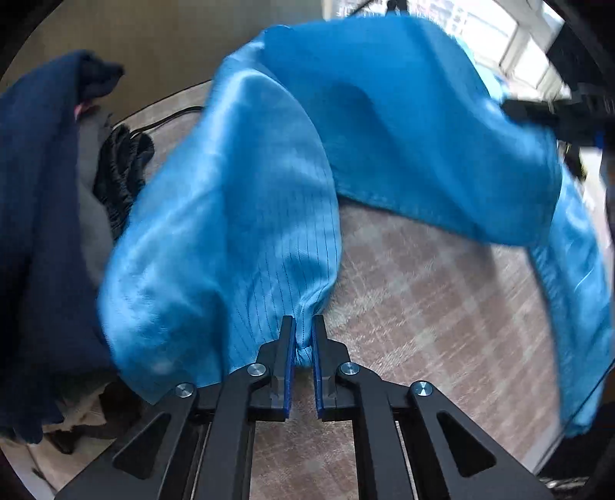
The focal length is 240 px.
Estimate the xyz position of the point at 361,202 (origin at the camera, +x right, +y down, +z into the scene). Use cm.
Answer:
(4.3, -4.4, 17.2)

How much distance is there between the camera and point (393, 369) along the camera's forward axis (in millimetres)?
125

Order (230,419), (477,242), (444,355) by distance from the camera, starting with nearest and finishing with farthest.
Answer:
(230,419)
(444,355)
(477,242)

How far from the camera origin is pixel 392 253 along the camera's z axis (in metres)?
0.157

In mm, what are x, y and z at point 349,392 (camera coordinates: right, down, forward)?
(15, 45, 71)

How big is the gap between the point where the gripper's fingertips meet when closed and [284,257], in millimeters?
38

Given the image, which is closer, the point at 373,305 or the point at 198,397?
the point at 198,397

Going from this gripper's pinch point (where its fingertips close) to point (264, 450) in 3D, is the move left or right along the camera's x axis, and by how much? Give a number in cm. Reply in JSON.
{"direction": "left", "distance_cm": 2.2}

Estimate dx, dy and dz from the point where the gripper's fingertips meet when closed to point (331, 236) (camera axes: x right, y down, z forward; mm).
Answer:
(16, -49, 9)

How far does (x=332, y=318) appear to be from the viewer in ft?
0.436

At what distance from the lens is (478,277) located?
0.540ft

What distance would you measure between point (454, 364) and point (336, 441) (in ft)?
0.315

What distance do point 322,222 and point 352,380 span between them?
0.095 metres

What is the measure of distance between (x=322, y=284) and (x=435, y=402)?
0.290 ft

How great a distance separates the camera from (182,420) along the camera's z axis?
5.1 centimetres

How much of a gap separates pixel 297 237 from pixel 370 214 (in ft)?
0.214

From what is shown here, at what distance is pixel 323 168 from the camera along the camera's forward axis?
0.460 ft

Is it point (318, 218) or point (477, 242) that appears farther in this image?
point (477, 242)

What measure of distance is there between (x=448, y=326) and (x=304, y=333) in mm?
105

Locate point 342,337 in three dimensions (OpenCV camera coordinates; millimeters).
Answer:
(21, 44, 129)

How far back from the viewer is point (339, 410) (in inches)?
2.57

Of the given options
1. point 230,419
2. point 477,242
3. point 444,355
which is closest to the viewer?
point 230,419

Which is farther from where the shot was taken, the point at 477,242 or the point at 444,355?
the point at 477,242

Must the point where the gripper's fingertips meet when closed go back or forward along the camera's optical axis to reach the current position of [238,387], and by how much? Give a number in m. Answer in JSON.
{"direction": "back", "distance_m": 0.063}

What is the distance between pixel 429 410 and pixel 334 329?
7.9cm

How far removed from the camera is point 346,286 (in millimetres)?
142

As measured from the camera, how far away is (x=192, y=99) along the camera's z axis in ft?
0.667
